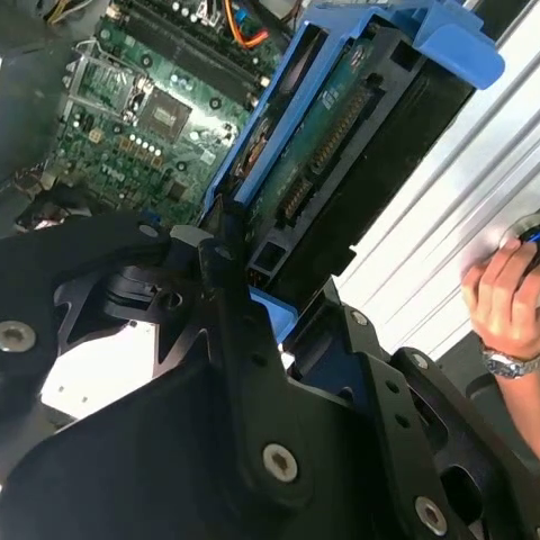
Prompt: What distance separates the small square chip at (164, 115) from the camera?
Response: 0.443 m

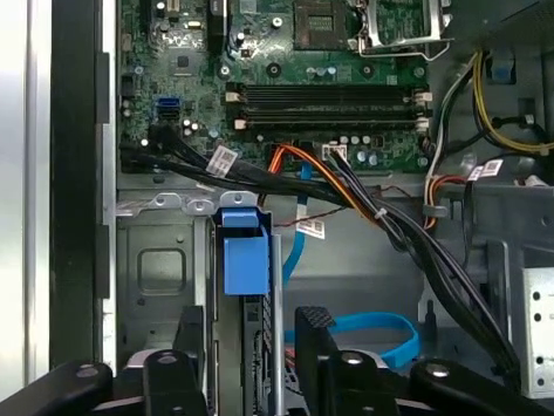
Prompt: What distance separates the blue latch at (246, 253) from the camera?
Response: 0.216 m

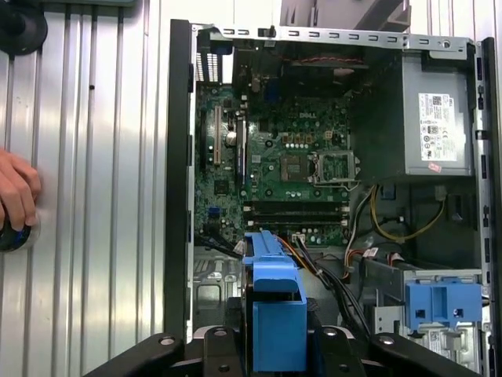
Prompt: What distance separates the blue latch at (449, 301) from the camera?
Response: 0.326 m

